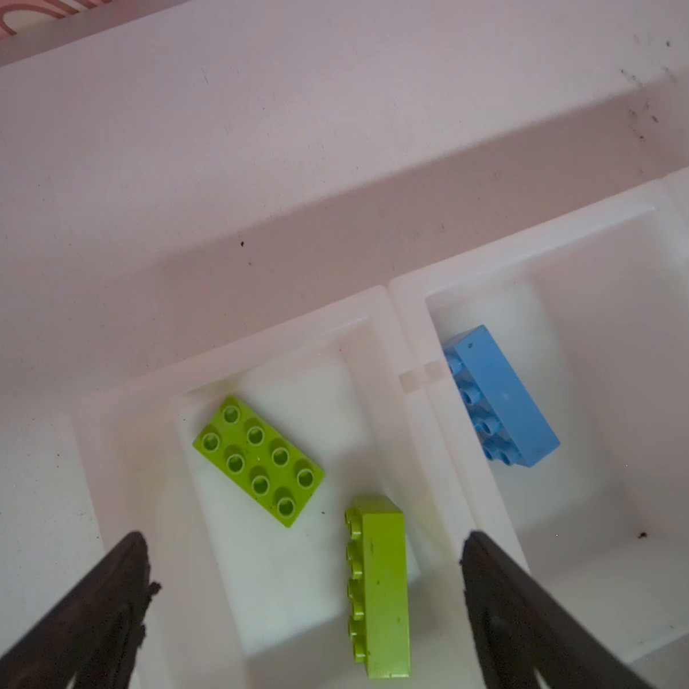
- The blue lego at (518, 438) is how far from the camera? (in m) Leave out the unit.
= 0.181
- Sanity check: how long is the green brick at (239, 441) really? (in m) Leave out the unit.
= 0.062
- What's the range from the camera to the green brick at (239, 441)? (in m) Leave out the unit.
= 0.197
